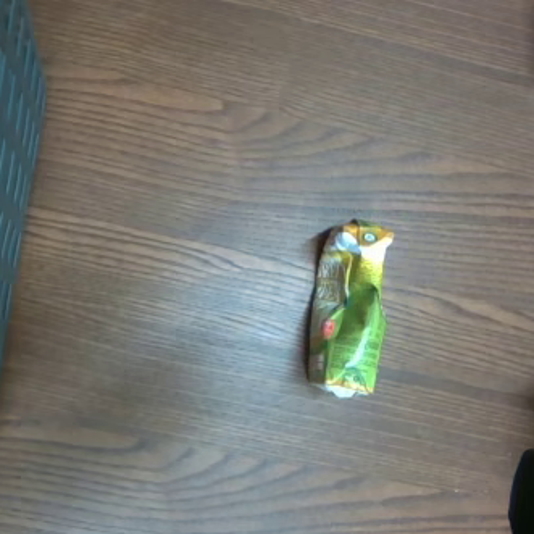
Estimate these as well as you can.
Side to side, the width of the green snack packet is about five centimetres.
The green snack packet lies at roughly thirty-nine centimetres from the camera.
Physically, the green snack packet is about fourteen centimetres in length.
